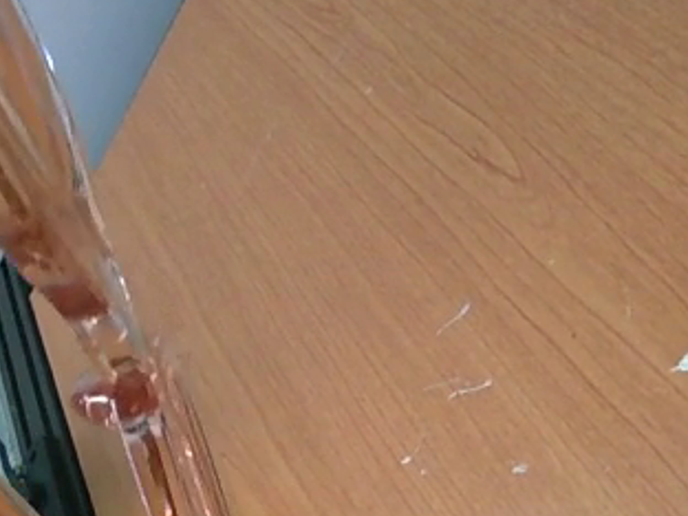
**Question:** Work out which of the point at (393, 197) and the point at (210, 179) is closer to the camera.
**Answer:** The point at (393, 197).

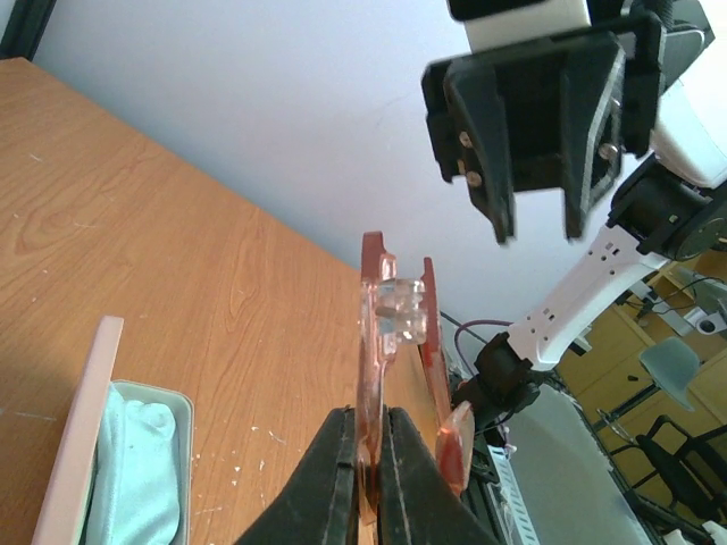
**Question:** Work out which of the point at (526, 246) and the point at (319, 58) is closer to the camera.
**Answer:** The point at (319, 58).

